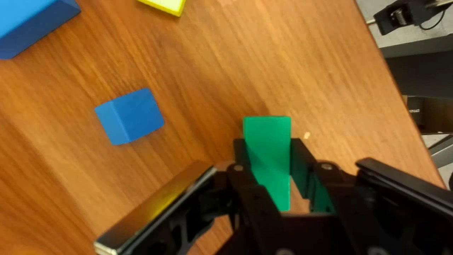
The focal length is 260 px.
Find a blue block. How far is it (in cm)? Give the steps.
Position in the image: (129, 116)
Opposite edges: (104, 128), (157, 105)
Span in pixels = √((157 - 104)² + (128 - 105)²) = 58 px
Real span ≈ 3.8 cm
Depth = focal length × real span / span in pixels = 260 × 3.8 / 58 = 17.0 cm
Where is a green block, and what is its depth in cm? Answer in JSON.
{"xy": [266, 129], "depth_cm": 15.5}
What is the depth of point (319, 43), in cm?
17.6
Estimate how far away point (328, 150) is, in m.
0.19
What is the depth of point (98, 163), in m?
0.18
